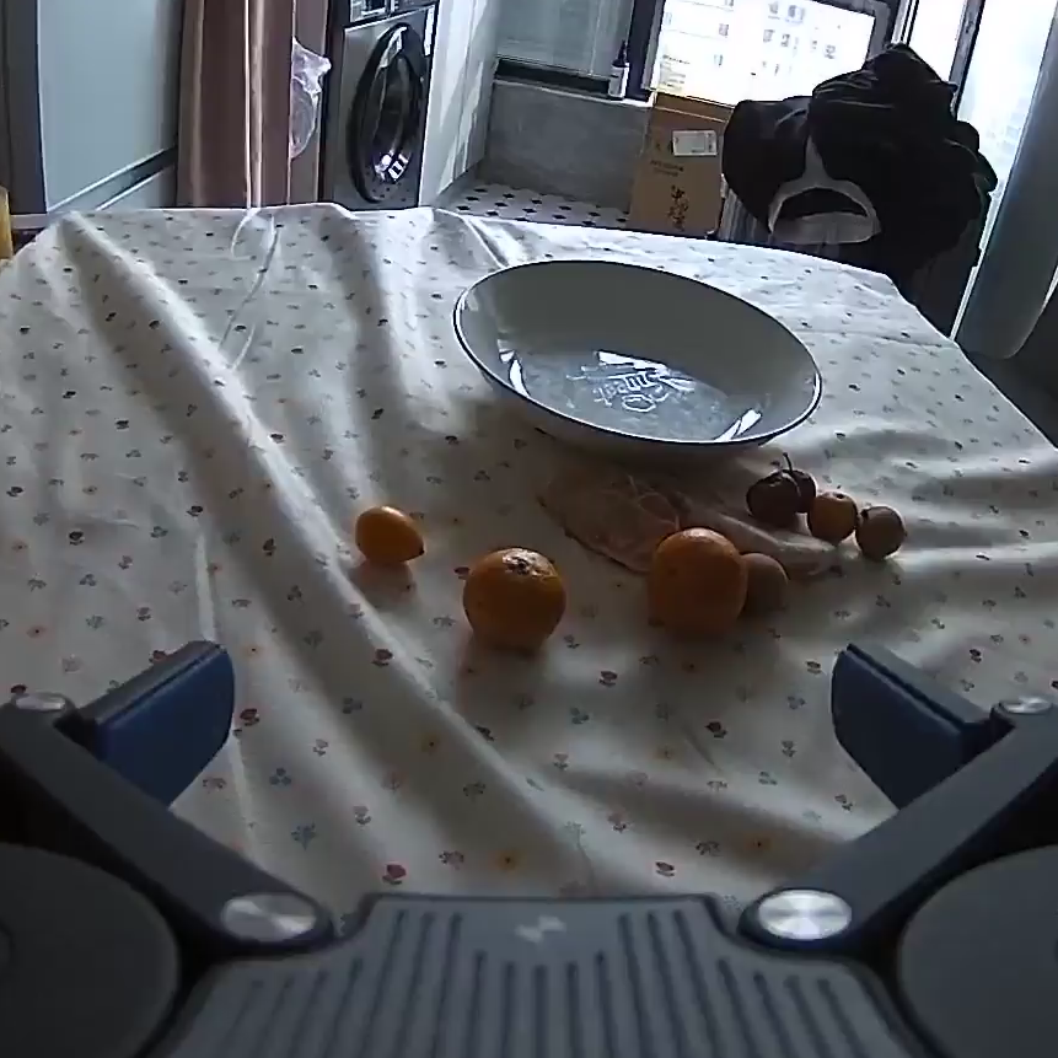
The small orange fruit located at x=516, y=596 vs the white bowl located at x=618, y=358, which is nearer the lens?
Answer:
Between the small orange fruit located at x=516, y=596 and the white bowl located at x=618, y=358, the one that comes first in depth is the small orange fruit.
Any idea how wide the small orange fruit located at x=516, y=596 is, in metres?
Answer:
The breadth of the small orange fruit located at x=516, y=596 is about 0.038 m.
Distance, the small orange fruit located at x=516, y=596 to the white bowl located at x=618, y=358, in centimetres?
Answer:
Between the small orange fruit located at x=516, y=596 and the white bowl located at x=618, y=358, the distance is 24.1 cm.
